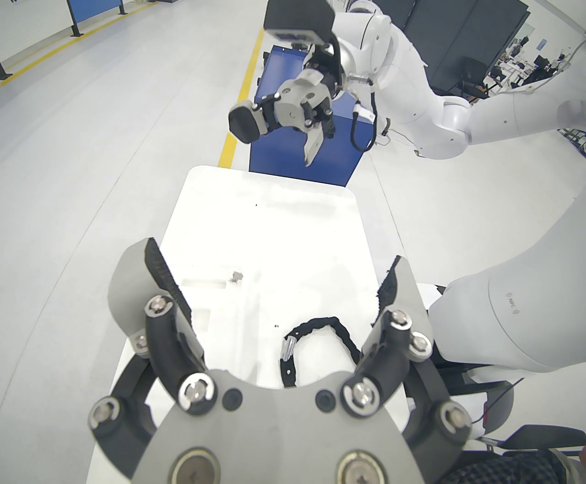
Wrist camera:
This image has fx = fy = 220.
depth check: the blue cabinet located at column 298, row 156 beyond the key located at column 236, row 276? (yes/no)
Yes.
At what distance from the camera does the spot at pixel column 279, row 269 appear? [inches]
Approx. 23.1 inches.
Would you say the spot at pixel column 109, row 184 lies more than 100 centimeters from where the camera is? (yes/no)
Yes.
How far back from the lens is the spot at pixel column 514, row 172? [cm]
Approx. 268.2 centimeters.
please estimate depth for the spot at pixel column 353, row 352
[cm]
Approx. 48.3 centimeters.
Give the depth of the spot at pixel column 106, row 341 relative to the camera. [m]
Approx. 0.899 meters.
